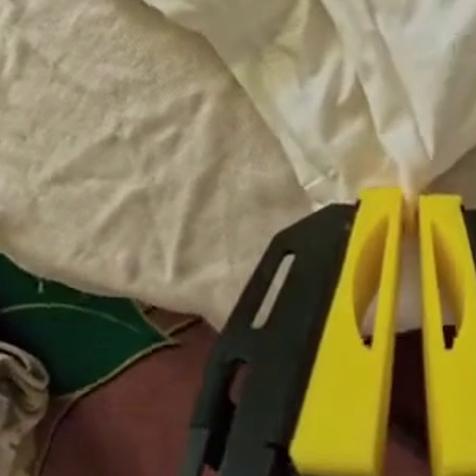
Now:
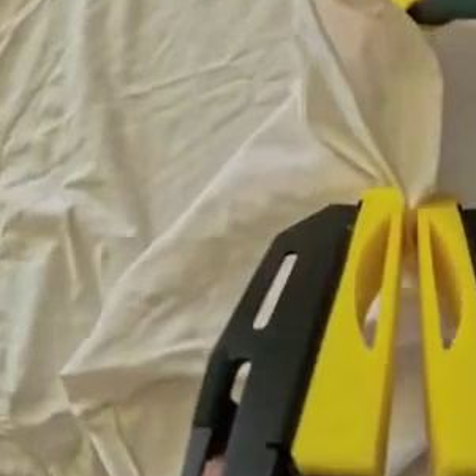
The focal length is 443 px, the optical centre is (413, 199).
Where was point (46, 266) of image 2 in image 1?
out of view
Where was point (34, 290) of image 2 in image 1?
out of view
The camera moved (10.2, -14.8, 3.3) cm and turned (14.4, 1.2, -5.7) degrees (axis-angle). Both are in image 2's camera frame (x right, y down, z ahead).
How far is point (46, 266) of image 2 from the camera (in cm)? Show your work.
Match in image 1: out of view, so can't triangulate
Depth ≈ 16.0 cm
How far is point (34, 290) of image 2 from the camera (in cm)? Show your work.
Match in image 1: out of view, so can't triangulate
Depth ≈ 15.7 cm
